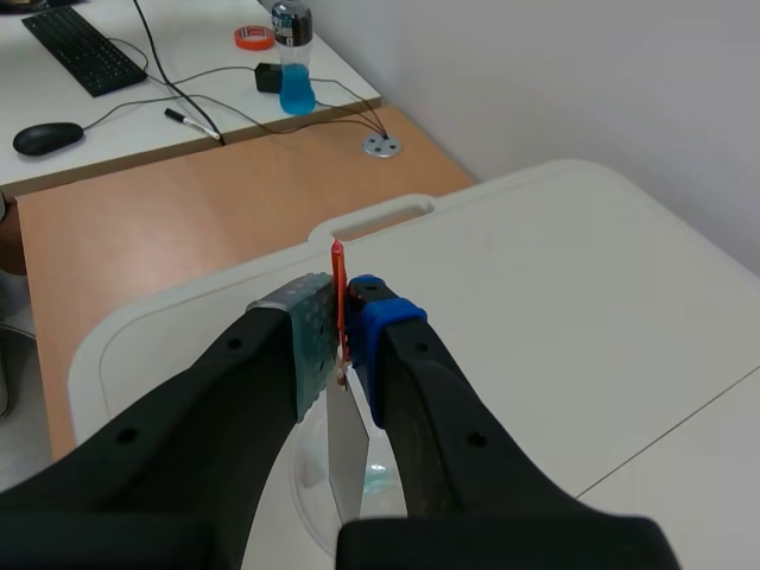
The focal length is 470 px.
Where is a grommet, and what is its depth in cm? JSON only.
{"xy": [380, 145], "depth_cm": 88.8}
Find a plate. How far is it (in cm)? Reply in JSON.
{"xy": [312, 472], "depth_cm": 29.1}
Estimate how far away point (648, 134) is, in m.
0.541
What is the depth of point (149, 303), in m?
0.354
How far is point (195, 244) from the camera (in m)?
0.695
